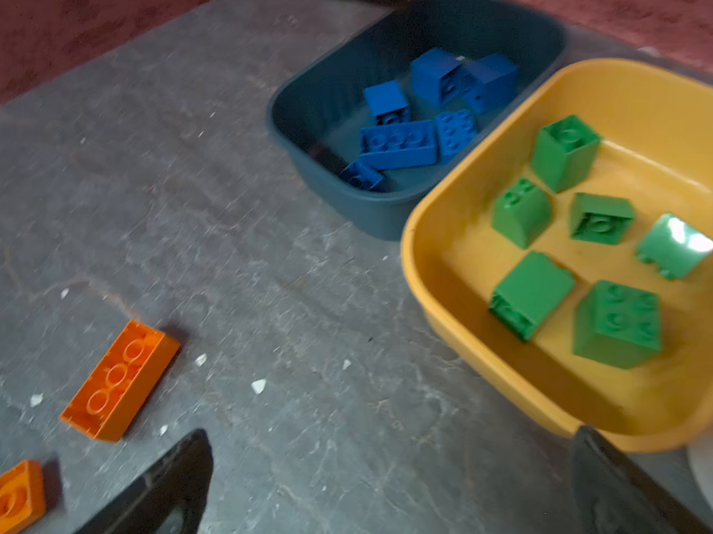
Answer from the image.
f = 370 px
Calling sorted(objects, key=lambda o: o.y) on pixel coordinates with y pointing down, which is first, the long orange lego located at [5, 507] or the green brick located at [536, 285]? the green brick
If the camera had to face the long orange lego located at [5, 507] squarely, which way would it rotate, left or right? left
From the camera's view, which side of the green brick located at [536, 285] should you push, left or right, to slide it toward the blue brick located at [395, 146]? right
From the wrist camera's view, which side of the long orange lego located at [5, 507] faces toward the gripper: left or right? right
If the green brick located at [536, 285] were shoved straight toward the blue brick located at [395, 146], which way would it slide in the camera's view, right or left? left
